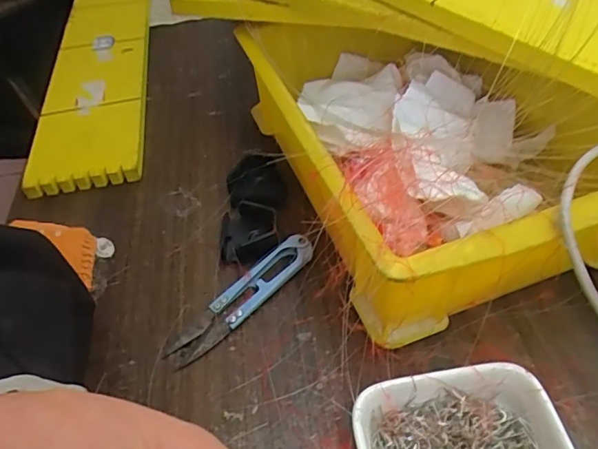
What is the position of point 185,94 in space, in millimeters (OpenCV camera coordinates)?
(-99, -115, 434)

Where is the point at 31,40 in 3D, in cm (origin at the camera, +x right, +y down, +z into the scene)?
(-34.4, -23.6, 63.6)

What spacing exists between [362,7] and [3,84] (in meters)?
0.59

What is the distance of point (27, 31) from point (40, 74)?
0.05 metres

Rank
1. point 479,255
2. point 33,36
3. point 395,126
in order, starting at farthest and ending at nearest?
point 33,36, point 395,126, point 479,255

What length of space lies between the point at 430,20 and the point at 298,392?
0.21 m

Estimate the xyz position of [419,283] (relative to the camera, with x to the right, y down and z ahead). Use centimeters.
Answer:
(5.0, 2.4, 20.5)

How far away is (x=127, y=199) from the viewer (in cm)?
34.8

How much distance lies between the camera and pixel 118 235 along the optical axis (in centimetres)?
32.1

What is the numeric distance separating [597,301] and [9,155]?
36.03 inches

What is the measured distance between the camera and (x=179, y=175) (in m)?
0.37

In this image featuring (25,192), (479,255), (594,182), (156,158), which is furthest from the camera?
(156,158)

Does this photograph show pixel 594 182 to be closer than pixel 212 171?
Yes

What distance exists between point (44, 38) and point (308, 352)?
0.58 m

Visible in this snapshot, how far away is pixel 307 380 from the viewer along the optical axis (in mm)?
250

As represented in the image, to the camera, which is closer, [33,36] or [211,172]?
[211,172]

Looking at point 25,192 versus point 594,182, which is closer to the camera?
point 594,182

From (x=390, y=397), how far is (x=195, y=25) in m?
0.45

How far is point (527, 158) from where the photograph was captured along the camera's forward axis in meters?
0.32

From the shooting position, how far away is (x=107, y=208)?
344mm

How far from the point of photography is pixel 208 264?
0.978 ft

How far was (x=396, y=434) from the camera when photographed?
21.3 centimetres

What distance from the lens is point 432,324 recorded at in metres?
0.26
